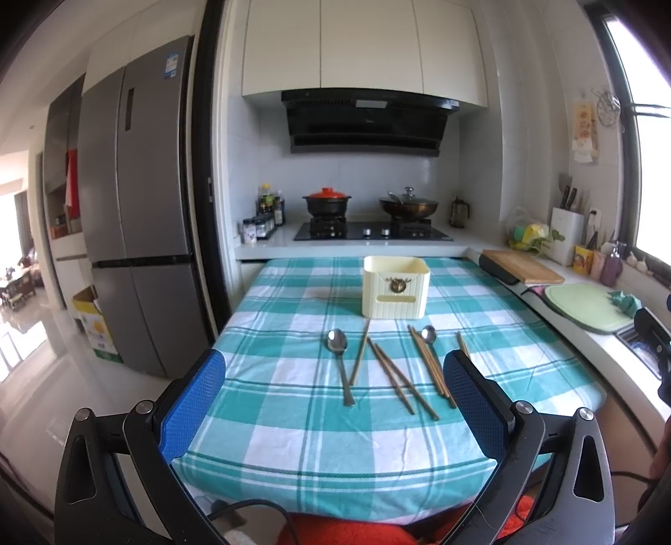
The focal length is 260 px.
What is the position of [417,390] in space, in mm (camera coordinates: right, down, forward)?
(149, 198, 409)

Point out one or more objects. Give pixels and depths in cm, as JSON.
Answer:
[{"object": "stove", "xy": [373, 232], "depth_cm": 127.3}, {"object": "cutting board", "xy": [521, 267], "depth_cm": 74.5}, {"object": "table", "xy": [293, 436], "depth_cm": 32.5}]

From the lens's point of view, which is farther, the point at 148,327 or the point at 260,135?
the point at 260,135

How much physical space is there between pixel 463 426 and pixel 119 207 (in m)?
1.501

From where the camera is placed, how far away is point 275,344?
0.547 m

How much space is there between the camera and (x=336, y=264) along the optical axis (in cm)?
100.6

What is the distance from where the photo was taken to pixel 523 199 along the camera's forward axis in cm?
103.6

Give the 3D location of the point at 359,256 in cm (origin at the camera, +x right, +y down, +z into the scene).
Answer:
(10.9, -8.9, 107.3)

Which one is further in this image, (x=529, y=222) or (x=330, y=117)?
(x=330, y=117)

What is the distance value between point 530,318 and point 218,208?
1145 mm

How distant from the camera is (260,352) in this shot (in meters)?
0.518

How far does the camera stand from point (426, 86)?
3.133 ft

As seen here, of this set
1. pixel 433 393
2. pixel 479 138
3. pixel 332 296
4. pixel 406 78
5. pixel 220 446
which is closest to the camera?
pixel 220 446

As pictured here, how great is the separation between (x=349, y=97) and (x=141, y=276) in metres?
1.341

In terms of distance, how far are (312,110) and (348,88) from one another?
24.5 centimetres

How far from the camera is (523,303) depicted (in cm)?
66.6

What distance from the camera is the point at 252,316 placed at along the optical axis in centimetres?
65.4

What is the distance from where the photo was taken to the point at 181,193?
2.963 feet
